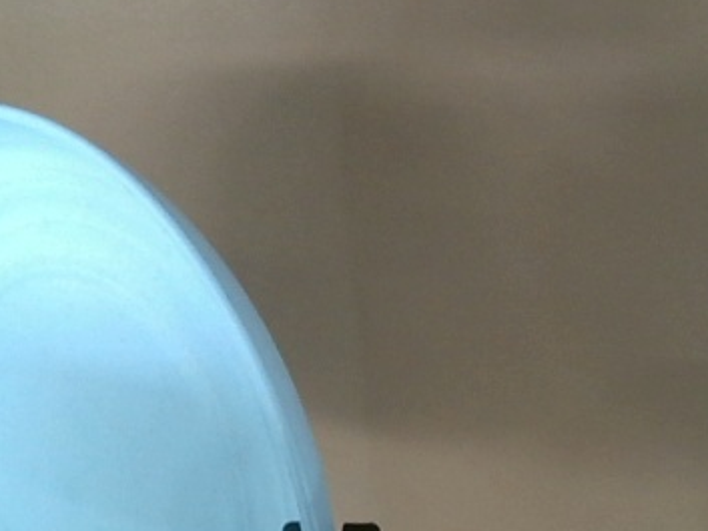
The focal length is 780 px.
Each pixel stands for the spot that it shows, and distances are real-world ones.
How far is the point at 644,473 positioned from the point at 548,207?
0.153 metres

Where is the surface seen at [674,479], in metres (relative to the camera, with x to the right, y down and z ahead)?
(0.166, 0.111, 0.392)

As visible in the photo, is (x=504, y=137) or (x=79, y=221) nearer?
(x=79, y=221)

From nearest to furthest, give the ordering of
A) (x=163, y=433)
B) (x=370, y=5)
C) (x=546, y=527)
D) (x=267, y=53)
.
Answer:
(x=163, y=433) → (x=370, y=5) → (x=267, y=53) → (x=546, y=527)

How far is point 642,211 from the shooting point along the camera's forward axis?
348 millimetres

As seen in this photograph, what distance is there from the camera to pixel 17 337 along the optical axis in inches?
8.27

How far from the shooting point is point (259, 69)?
0.407 meters

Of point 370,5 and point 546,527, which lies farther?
point 546,527

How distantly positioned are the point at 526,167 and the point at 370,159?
8.1 cm

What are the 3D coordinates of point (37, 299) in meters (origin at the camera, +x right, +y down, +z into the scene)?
(-0.082, 0.009, 0.203)

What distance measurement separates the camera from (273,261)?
451 mm

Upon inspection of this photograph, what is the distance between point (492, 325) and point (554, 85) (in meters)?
0.128

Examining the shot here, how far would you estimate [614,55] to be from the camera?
1.078 ft

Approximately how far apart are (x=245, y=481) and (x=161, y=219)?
2.89 inches

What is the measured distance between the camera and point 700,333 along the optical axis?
358mm

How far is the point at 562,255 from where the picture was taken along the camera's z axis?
14.68 inches

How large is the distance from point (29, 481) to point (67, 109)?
0.309m

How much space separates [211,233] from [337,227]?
86 millimetres

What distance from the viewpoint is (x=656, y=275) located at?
35.6 cm

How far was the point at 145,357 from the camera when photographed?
0.637ft

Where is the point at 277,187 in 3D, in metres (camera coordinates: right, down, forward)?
(-0.041, -0.043, 0.430)

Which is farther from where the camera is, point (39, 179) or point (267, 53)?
point (267, 53)

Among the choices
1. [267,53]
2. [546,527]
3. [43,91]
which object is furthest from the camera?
[43,91]
